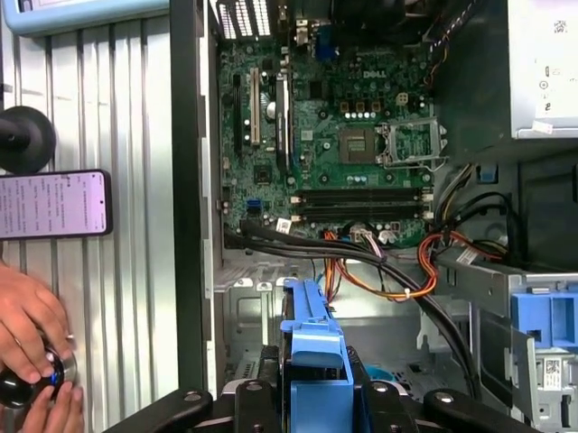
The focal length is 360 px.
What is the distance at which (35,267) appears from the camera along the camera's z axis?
1.433ft

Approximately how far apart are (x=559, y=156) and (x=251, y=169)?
1.048ft

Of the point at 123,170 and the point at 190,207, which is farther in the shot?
the point at 123,170

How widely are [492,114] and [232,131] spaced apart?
0.265 m

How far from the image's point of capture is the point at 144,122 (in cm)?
43.4

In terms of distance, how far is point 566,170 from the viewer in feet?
1.124

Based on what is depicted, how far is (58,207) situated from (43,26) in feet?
0.691

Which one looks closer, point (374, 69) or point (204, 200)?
point (204, 200)

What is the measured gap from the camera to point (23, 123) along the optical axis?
42.7 cm

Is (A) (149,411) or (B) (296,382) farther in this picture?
(B) (296,382)

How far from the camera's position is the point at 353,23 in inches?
12.66

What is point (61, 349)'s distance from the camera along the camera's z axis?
41.7 cm

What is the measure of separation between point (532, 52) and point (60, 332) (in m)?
0.547

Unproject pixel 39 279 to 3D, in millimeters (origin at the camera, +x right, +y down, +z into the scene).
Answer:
(-309, 73, 437)

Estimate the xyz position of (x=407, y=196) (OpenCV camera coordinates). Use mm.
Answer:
(136, -28, 409)

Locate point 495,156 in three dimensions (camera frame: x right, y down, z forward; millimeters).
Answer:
(209, -65, 358)

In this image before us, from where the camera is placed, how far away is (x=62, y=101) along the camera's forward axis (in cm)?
43.6

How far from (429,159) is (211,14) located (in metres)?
0.270

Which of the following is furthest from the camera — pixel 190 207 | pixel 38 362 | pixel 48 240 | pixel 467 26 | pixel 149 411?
pixel 48 240

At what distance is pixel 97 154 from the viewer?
1.427 feet

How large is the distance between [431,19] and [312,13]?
0.382 ft

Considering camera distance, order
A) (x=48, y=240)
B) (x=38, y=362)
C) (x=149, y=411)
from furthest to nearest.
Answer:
1. (x=48, y=240)
2. (x=38, y=362)
3. (x=149, y=411)

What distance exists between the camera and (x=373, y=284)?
43.3cm
